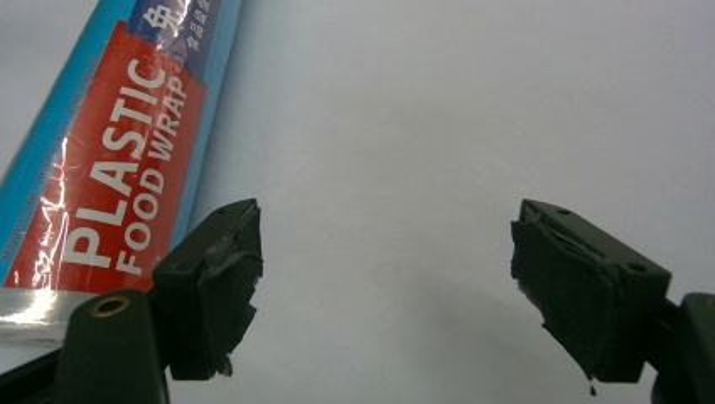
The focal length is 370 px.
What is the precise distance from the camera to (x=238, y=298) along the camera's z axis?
7.9 cm

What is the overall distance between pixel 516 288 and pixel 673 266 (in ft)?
0.191

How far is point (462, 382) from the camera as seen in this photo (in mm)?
129

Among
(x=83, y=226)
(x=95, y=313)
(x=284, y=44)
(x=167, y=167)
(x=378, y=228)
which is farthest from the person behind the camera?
(x=284, y=44)

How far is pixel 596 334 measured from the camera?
0.221 feet

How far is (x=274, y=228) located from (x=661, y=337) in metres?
0.137

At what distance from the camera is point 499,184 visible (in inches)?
6.34

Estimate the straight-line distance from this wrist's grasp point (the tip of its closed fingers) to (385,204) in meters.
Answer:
0.051

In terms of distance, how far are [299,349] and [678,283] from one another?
0.470ft

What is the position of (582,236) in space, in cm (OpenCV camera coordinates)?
(4.6, 0.7, 7.4)

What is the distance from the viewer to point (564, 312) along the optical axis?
0.250 ft

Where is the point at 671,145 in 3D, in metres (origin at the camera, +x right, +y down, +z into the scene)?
(0.138, -0.025, 0.159)

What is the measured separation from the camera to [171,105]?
0.462ft

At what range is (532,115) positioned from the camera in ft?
0.575

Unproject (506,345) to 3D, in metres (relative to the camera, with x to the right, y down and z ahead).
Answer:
(0.054, 0.052, 0.132)

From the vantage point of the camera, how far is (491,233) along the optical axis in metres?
0.152

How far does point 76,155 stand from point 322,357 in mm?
108

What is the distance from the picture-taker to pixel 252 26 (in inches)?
9.18

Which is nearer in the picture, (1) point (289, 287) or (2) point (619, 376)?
(2) point (619, 376)

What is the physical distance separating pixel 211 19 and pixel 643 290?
191mm

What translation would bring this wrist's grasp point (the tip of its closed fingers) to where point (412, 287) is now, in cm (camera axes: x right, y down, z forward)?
(1.3, 2.7, 3.3)

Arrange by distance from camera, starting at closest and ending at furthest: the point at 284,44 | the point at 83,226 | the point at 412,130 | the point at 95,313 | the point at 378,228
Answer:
the point at 95,313, the point at 83,226, the point at 378,228, the point at 412,130, the point at 284,44

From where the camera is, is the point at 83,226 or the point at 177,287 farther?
the point at 83,226

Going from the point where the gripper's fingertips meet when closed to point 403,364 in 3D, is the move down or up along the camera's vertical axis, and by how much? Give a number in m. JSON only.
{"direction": "down", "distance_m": 0.053}

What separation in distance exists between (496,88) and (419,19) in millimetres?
69

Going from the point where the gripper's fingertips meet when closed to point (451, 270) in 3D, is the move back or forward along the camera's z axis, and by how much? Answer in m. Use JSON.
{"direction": "forward", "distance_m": 0.034}

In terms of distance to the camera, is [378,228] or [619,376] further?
[378,228]
